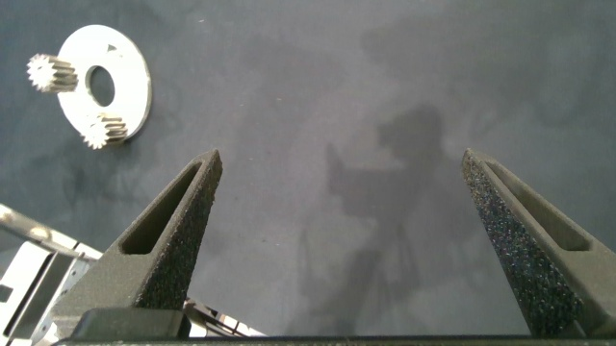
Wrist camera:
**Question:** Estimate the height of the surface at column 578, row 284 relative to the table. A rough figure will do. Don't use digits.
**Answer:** Twenty-four centimetres

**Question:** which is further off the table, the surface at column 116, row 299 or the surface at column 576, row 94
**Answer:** The surface at column 116, row 299

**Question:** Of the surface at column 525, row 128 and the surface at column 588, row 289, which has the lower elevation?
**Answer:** The surface at column 525, row 128

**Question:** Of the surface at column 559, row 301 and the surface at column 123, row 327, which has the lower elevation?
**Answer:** The surface at column 559, row 301

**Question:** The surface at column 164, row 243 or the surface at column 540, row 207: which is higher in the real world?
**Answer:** The surface at column 164, row 243

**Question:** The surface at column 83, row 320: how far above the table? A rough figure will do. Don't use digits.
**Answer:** Twenty-seven centimetres

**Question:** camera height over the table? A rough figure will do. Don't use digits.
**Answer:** Thirty-two centimetres

